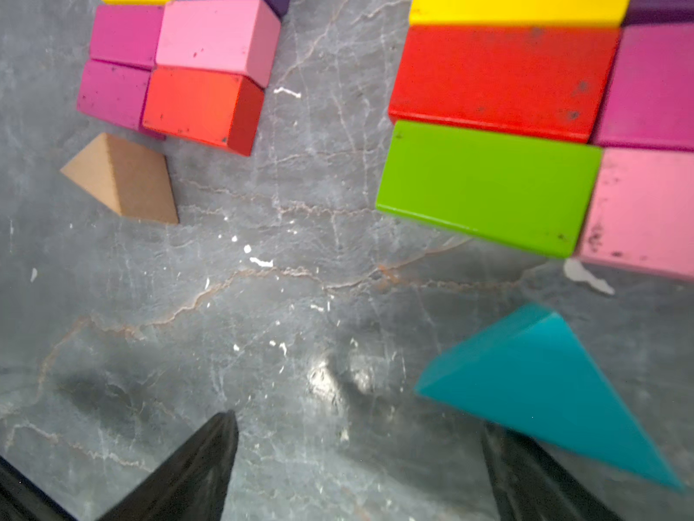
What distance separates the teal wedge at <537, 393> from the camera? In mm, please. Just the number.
68
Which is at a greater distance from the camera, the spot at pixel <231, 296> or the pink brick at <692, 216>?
spot at pixel <231, 296>
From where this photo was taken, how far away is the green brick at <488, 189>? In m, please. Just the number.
0.087
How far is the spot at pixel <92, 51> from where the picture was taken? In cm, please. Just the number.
17.2
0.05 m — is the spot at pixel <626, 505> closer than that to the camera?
Nope
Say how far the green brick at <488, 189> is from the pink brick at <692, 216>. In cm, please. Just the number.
4.7
